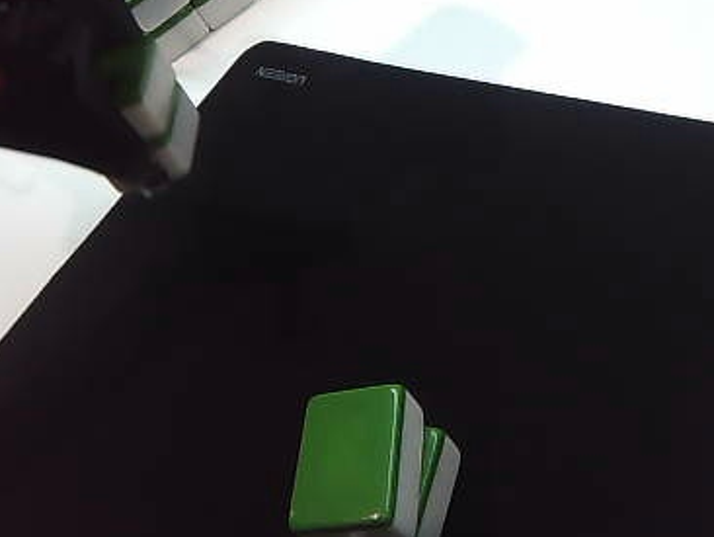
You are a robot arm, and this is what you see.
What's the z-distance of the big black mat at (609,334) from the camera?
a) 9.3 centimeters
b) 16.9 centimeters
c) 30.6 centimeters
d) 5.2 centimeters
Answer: c)
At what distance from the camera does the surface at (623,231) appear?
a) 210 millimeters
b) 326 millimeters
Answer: b)
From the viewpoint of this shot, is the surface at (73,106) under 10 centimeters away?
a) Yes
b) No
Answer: b)
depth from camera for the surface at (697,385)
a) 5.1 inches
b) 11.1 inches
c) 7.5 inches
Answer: b)
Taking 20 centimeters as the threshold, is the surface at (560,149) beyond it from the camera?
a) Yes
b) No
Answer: a)
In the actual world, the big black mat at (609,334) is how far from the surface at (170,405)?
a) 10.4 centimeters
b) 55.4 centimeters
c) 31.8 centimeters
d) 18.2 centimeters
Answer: d)
